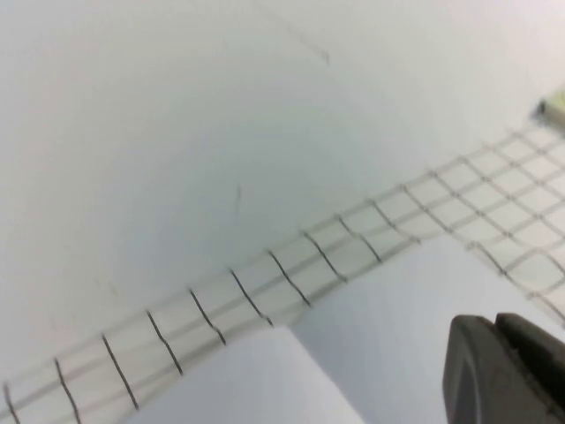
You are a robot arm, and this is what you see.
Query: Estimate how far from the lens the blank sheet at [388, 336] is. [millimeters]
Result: 535 mm.
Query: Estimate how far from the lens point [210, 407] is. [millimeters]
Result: 482 mm.
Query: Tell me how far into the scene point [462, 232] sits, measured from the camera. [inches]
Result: 25.0 in.
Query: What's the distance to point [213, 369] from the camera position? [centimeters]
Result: 51.1 cm.
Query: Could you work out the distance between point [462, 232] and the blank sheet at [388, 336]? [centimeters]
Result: 17.9 cm.
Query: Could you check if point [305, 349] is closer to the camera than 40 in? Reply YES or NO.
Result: YES.
